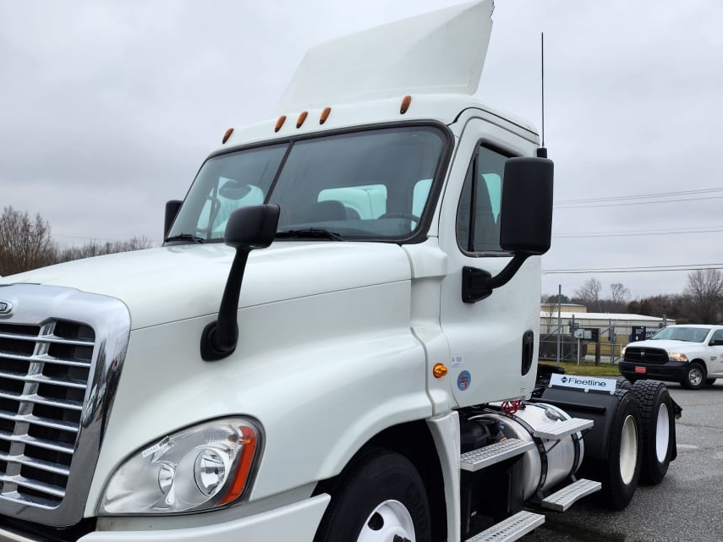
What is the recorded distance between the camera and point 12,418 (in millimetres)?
2286

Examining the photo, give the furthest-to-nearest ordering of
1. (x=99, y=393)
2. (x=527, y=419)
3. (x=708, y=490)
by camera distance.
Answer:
(x=708, y=490), (x=527, y=419), (x=99, y=393)

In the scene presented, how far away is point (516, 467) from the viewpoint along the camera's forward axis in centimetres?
412

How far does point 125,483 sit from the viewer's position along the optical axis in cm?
213

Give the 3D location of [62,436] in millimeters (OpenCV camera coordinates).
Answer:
(-983, 545, 2208)

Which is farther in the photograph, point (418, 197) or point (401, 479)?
point (418, 197)

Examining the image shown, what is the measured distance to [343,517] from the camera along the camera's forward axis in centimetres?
254

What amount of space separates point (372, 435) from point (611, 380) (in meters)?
3.97

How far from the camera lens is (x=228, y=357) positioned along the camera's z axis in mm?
2477

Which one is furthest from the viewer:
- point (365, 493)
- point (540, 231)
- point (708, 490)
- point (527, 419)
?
point (708, 490)

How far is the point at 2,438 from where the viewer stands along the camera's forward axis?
2.32 meters

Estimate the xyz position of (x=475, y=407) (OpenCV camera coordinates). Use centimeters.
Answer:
(68, 82, 420)

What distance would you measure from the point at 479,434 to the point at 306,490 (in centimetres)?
184

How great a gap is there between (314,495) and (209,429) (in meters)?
0.52

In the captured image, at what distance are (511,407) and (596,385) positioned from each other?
1.52 m

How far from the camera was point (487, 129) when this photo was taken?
12.8 feet

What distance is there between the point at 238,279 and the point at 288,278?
396 mm

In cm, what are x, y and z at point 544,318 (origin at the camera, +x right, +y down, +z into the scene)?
(989, 260, 3846)

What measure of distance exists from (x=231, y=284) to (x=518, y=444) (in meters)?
2.33

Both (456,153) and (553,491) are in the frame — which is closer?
(456,153)

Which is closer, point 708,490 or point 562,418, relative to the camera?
point 562,418

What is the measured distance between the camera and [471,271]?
11.6 ft

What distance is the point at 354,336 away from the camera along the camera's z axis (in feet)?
9.58
